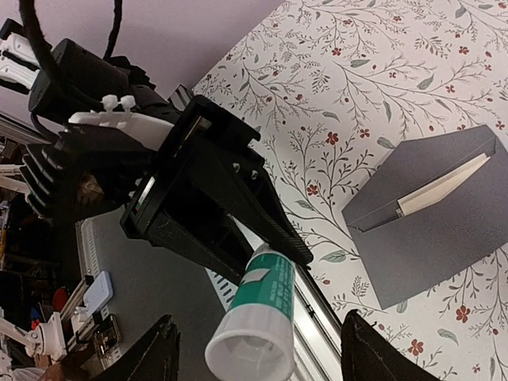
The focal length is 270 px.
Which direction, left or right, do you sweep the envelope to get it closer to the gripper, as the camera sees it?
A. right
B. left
B. left

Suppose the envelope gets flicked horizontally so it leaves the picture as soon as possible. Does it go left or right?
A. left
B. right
B. right

